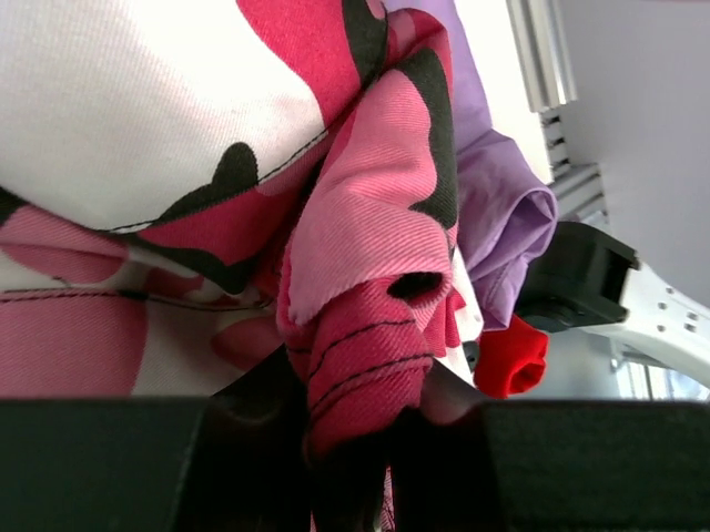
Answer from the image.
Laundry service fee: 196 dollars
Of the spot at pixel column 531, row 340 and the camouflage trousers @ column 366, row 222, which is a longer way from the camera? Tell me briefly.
The spot at pixel column 531, row 340 lies farther out.
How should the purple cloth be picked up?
Gently pinch a loose fold
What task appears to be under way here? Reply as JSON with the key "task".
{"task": "picking up or handling cloth items with a gripper"}
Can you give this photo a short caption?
A gripper holds a bunched-up piece of pink, white and black camouflage fabric, with purple and red cloth behind it.
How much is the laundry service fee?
The laundry service fee is 196 dollars.
